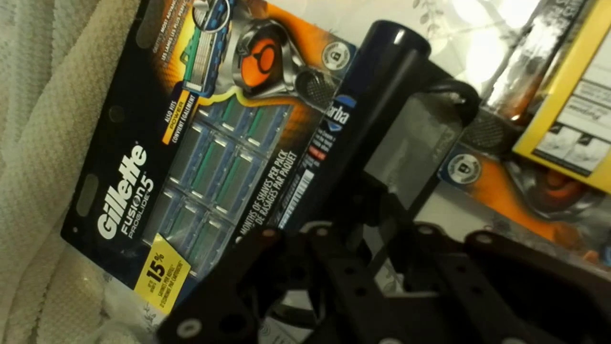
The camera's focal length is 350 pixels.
Input: Less than 9 centimetres from the camera: is that where the Gillette pack at pixel (205, 153) is?
Output: Nope
Input: Give the depth of the black remote at pixel (410, 144) relative to the camera. No need to be exact. Write numbers in words.
Output: Seventeen centimetres
Input: Looking at this photo, what's the depth of the point at (254, 238)? No need to be exact. Write numbers in words.
Output: Twelve centimetres
Input: From where this photo was taken, how far away is the dark tube at pixel (358, 124)? No need to be exact. Write numbers in words.
Output: Sixteen centimetres
Input: how far away is the point at (576, 49) from the camera in this shot
No need to be exact. Write numbers in words.
Output: Thirteen centimetres
Input: How far is the point at (458, 69) from where the picture was taken? No need to be exact. Write numbers in words.
Output: Eighteen centimetres
Input: Answer this for the image: the point at (197, 227) closer to the camera than the point at (312, 280)?
Output: Nope
